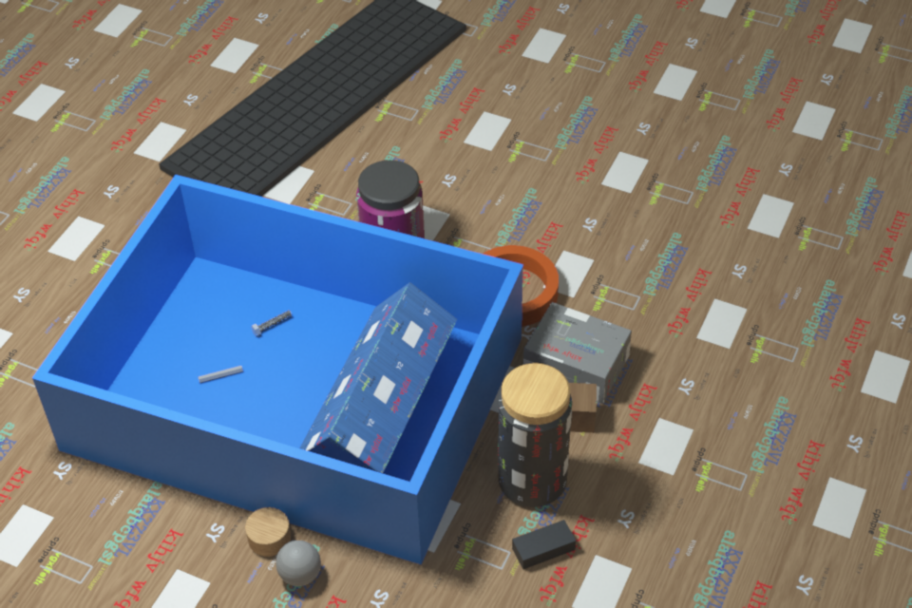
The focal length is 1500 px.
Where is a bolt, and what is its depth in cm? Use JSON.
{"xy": [270, 323], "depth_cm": 163.2}
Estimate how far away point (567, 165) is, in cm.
180.4
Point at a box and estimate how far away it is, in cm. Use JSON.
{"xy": [381, 381], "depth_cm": 148.1}
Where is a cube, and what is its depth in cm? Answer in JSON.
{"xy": [583, 407], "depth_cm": 151.9}
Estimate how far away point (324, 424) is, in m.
1.464
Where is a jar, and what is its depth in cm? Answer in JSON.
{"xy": [534, 434], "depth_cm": 138.5}
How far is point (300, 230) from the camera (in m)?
1.607
